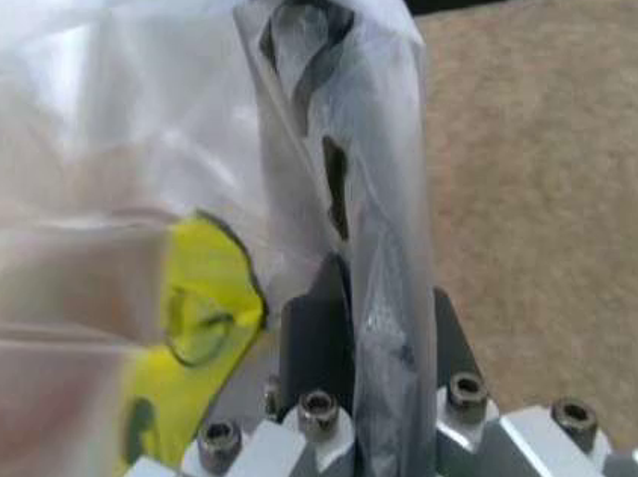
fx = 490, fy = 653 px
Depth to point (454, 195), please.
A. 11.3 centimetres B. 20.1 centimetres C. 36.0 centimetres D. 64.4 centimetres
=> C
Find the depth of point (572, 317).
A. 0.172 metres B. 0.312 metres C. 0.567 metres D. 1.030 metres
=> B
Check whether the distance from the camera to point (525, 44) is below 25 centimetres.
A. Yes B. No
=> B
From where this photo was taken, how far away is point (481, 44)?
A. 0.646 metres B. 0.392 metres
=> B
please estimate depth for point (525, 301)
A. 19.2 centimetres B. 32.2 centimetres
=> B
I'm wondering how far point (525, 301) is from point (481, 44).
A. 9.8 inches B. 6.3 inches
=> B
